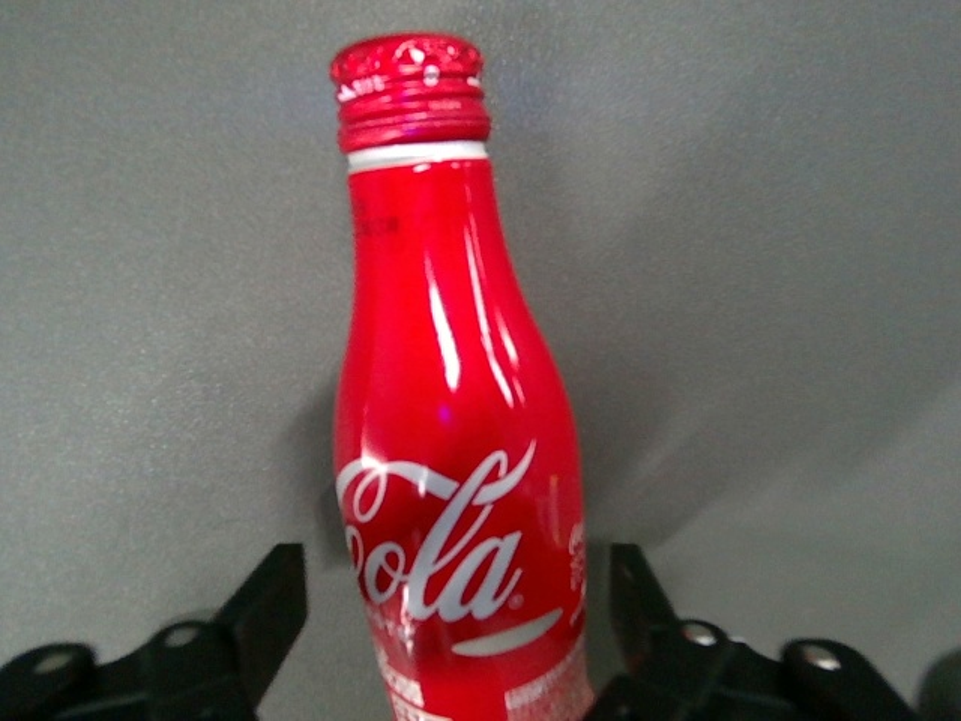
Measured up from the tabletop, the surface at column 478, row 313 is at 3.6 cm.
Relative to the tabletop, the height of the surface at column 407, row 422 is 4.0 cm.
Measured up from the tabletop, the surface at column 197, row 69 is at 0.0 cm.
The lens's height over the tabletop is 13.8 cm.
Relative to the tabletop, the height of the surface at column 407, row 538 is 4.2 cm.
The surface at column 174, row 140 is 0.0 cm above the tabletop.
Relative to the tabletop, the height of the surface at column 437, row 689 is 4.3 cm.
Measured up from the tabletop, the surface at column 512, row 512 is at 4.3 cm.
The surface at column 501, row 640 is 4.4 cm above the tabletop.
